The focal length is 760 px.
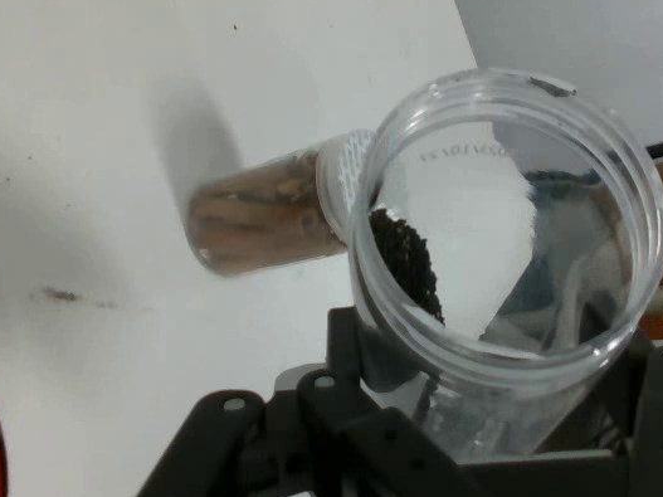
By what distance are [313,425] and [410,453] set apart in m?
0.029

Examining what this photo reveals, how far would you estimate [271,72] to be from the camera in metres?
0.546

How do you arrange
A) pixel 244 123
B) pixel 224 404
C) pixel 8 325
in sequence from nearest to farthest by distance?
1. pixel 224 404
2. pixel 8 325
3. pixel 244 123

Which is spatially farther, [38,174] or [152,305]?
[152,305]

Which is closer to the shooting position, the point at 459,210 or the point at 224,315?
the point at 459,210

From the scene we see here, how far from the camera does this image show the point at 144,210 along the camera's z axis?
43.4cm

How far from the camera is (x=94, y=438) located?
38.4 cm

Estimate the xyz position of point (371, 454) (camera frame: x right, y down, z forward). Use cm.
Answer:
(0.6, 3.0, 11.1)

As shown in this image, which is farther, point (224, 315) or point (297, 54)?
point (297, 54)

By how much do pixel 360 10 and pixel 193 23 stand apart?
0.684 ft

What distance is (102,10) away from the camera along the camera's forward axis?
17.24 inches

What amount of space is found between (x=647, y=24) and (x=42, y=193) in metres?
0.887

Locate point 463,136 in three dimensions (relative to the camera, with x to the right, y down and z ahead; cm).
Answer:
(3.1, -2.7, 17.9)

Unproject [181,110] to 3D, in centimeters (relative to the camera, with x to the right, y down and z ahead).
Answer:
(-9.2, -8.5, 47.2)

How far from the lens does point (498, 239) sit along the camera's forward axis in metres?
0.185

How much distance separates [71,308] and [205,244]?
91 millimetres

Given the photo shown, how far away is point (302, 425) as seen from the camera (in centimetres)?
14.2

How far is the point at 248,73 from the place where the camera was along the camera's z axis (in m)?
0.528

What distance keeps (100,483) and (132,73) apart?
22.8 cm

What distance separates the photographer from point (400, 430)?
0.381 ft

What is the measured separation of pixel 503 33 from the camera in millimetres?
1098

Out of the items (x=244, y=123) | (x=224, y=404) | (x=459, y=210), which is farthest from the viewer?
(x=244, y=123)

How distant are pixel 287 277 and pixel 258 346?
5.7 cm
